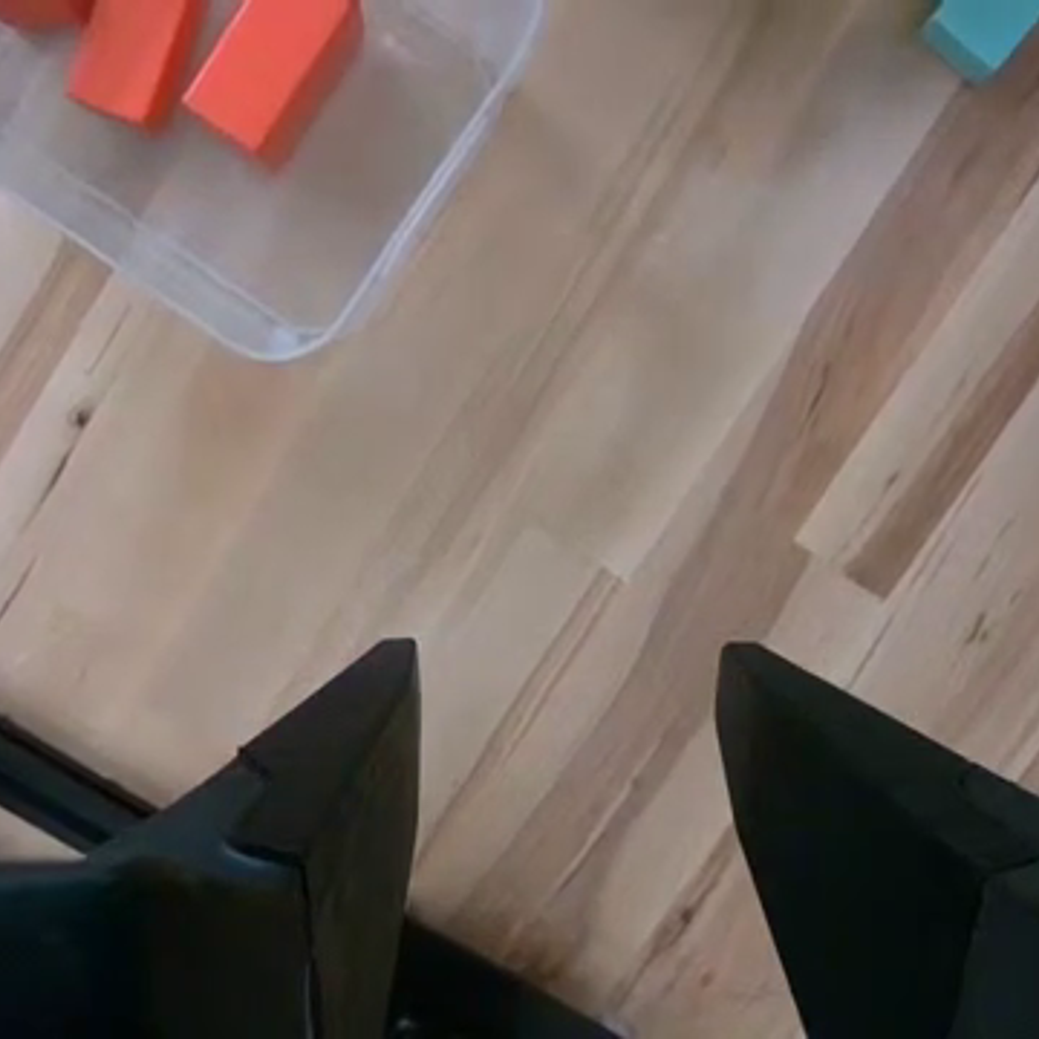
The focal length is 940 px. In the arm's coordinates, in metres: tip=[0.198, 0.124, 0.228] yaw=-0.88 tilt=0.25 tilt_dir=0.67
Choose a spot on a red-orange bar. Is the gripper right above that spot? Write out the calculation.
Red-orange bar: pixel (266, 76)
Going straight down, the gripper lands at: (534, 517)
Offset right in the picture ~ -0.087 m
Offset up in the picture ~ 0.146 m
Picture right, in the arm's axes = (cos(yaw), sin(yaw)) = (cos(-0.88), sin(-0.88)) = (0.637, -0.771)
Picture up, in the arm's axes = (-sin(yaw), cos(yaw)) = (0.771, 0.637)
Move = offset right * picture right + offset up * picture up = -0.087 * (0.637, -0.771) + 0.146 * (0.771, 0.637) = (0.057, 0.160) m
New position = tip + move = (0.198, 0.124) + (0.057, 0.160) = (0.255, 0.284) m
Length of the move = sqrt(0.057**2 + 0.160**2) = 0.170 m
Lined up (within 0.02 m)? 0.170 >= 0.02, so no
